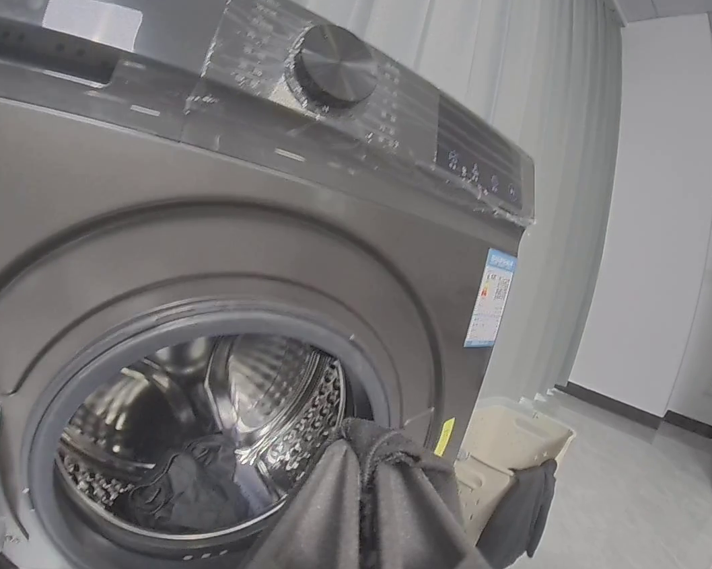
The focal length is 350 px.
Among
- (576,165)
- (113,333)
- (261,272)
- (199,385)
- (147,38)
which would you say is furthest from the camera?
(576,165)

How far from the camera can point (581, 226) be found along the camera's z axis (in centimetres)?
178.0

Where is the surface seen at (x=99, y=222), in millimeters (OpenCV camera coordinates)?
(-145, -33, 169)

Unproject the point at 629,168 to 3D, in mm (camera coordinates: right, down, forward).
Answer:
(1919, -781, 1959)

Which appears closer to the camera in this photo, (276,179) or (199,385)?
(276,179)

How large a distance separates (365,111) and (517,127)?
4.139ft

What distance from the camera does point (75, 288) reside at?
17.4 cm

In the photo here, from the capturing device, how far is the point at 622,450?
4.671ft

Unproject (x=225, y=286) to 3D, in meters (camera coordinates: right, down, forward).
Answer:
(-0.088, 0.002, 0.228)

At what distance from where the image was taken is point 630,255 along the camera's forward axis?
1946 millimetres

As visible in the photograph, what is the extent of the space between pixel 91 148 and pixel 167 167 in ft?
0.144

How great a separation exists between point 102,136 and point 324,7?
0.830 m

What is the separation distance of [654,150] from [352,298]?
107.40 inches

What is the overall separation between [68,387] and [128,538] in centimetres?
22.8

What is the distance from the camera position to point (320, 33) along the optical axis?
0.639ft

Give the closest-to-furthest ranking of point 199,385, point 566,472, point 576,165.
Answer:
point 199,385 < point 566,472 < point 576,165

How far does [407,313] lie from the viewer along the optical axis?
0.321 meters

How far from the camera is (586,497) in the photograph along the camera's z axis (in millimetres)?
1023

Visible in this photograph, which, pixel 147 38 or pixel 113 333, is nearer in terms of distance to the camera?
pixel 147 38

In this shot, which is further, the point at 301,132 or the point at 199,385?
the point at 199,385

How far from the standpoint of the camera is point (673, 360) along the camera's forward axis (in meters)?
1.691

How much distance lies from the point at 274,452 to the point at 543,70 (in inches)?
68.29

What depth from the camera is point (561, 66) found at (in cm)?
136.5
